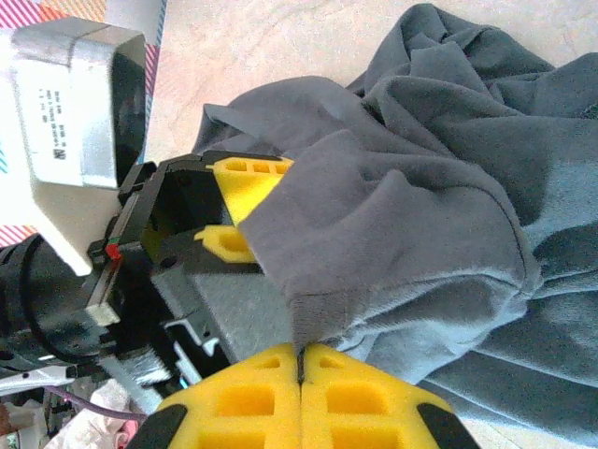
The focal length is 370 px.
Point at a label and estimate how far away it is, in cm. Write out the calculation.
Location: (44, 89)
Opposite edges: (39, 62), (60, 183)
Size in pixels = √((60 - 39)² + (183 - 62)²) = 123 px
Real size ≈ 3.5 cm
Distance from the camera = focal length × real size / size in pixels = 370 × 3.5 / 123 = 10.5 cm
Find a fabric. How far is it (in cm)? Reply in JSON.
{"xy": [431, 219], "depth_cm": 13.6}
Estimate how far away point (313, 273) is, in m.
0.105
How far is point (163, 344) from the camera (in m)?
0.125
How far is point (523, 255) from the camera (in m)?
0.144
